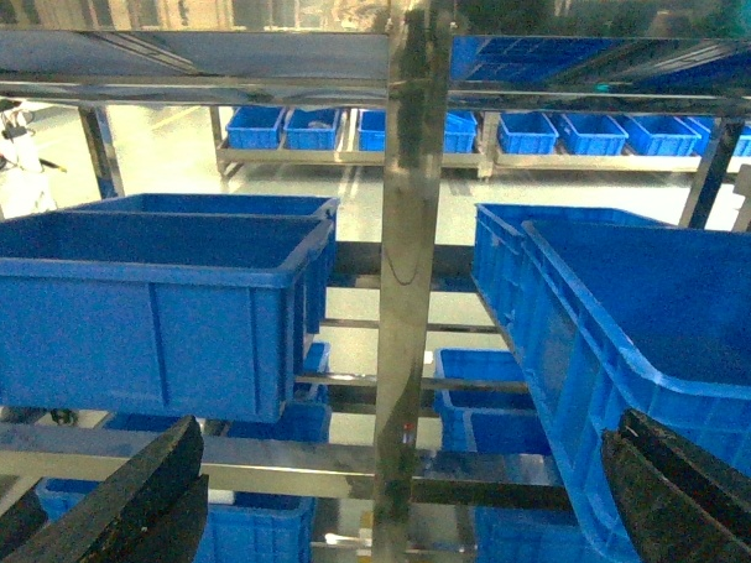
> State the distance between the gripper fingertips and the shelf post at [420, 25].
269 mm.
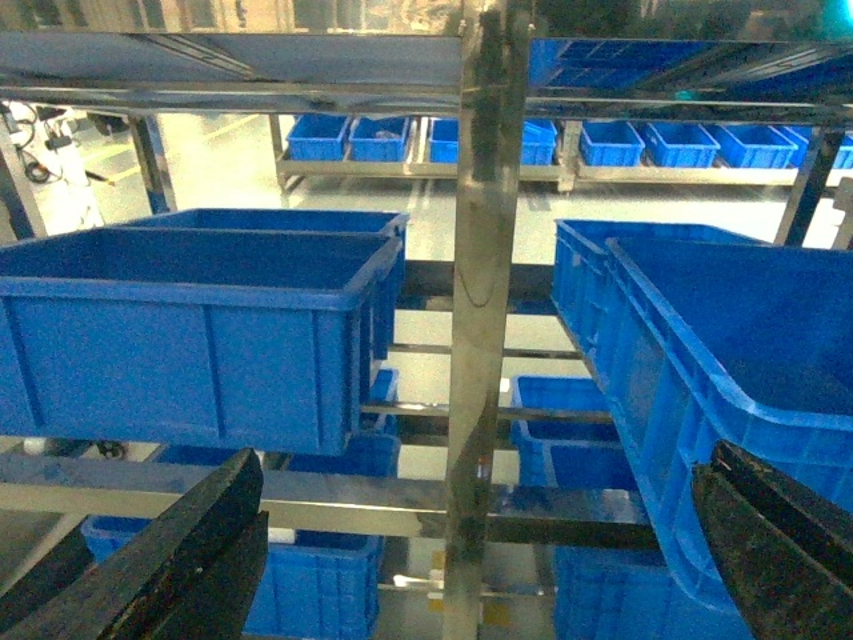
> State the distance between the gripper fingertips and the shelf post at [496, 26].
268 mm.
